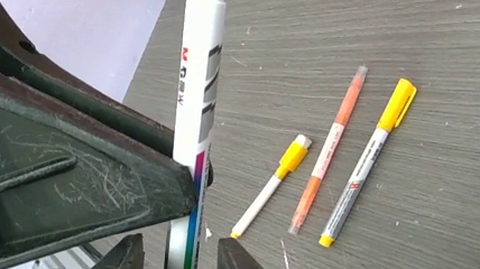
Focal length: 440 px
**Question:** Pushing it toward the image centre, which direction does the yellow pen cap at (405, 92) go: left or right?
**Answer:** left

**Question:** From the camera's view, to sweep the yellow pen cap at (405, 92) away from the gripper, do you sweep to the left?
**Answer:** no

